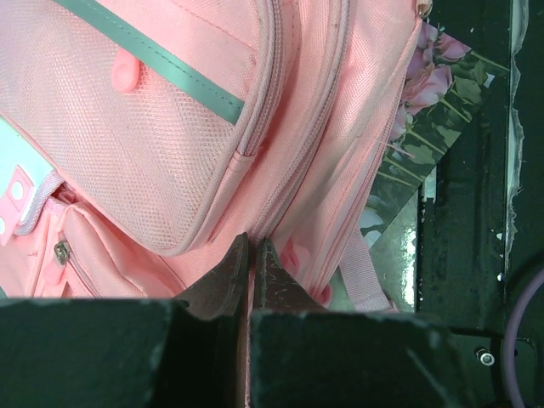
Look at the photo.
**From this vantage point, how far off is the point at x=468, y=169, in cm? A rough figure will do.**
Close to 26 cm.

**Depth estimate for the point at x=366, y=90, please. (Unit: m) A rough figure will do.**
Approximately 0.13 m.

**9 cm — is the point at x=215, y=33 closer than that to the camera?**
no

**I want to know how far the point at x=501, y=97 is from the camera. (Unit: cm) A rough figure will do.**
Estimated at 26 cm.

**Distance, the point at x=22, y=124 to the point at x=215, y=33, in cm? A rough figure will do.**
Estimated: 14 cm.

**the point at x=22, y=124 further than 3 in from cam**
yes

